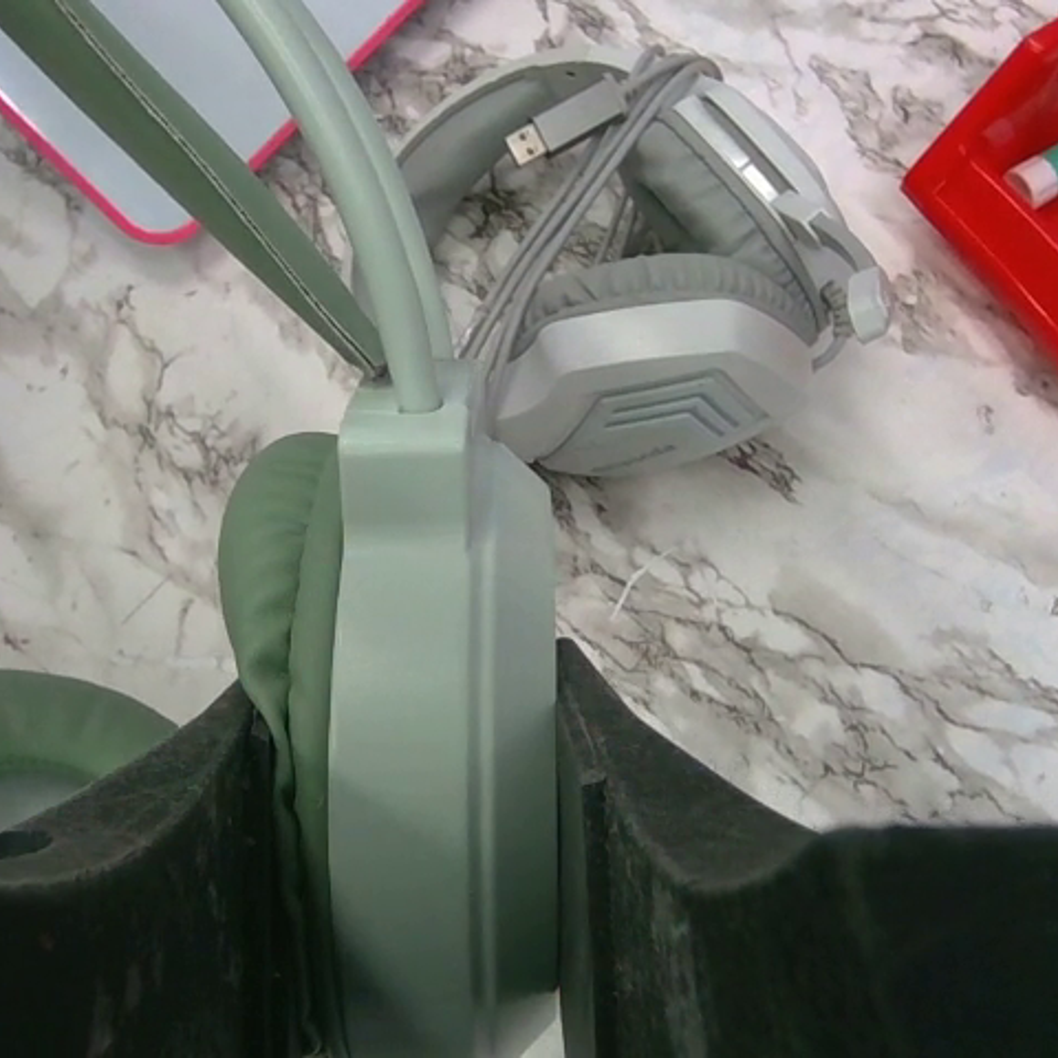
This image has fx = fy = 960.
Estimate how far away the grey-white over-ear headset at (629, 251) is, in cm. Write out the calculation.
Physical size ≈ 12.7 cm
Endpoints: (482, 310), (820, 175)
Size in pixels = sqrt((820 - 482)^2 + (310 - 175)^2) = 364 px
Depth = focal length * physical size / size in pixels = 960 * 12.7 / 364 = 33.5 cm
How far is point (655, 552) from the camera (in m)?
0.394
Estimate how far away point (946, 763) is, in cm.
34.9
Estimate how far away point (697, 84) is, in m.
0.364
